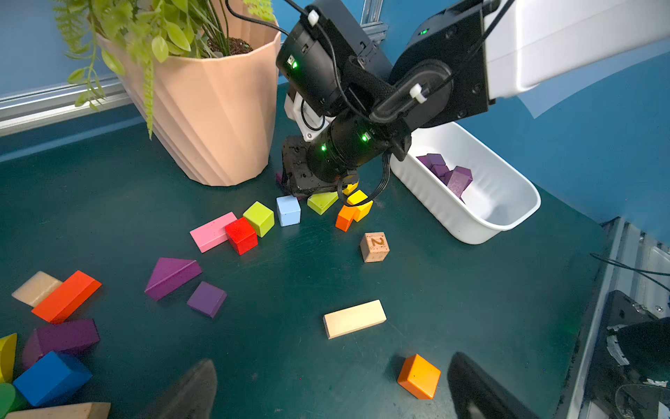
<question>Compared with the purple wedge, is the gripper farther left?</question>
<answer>No</answer>
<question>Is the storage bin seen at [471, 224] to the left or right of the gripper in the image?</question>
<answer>Right</answer>
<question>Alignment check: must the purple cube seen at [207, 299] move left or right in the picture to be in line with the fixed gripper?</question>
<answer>Right</answer>
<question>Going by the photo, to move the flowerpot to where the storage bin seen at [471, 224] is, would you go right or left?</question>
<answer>Right</answer>
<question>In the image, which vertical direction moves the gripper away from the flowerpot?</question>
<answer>Down</answer>
